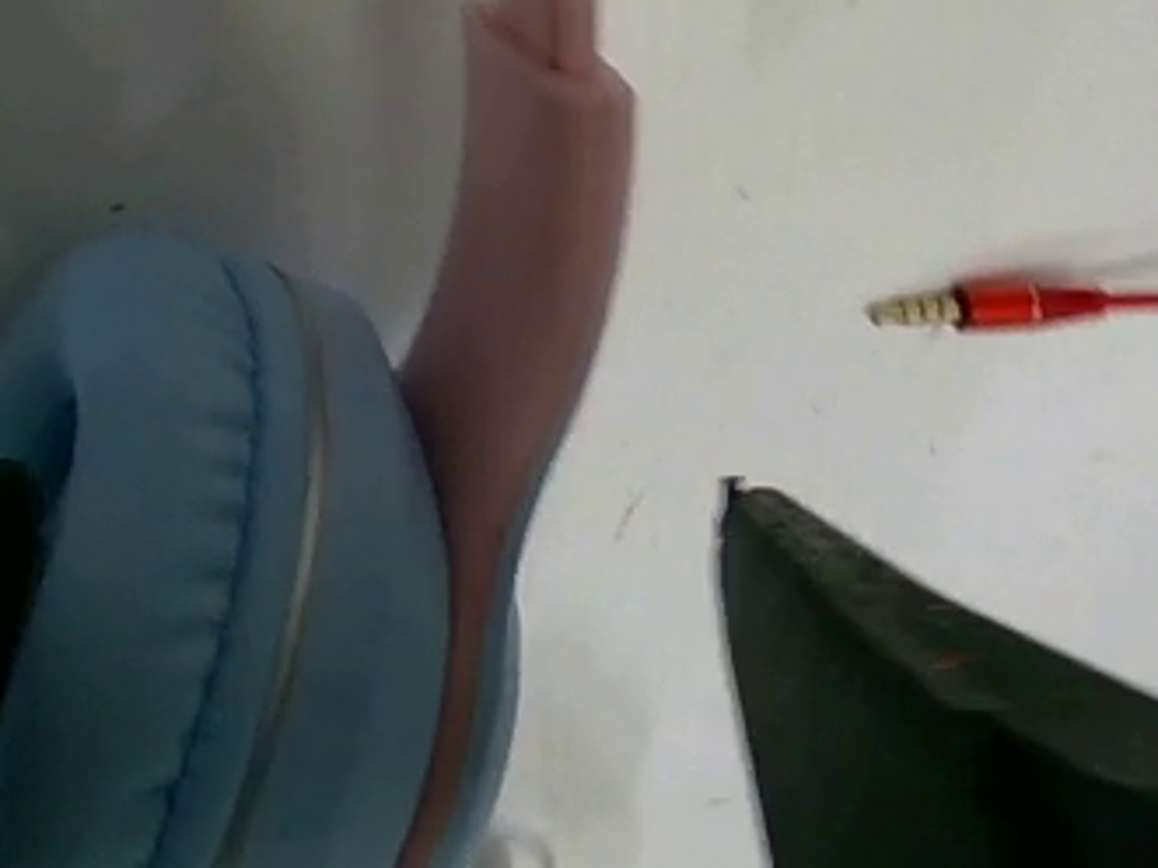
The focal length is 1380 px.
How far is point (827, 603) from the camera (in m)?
0.10
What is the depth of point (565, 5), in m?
0.15
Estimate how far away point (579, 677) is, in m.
0.26
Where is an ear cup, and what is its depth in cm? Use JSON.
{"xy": [201, 775], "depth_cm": 11.5}
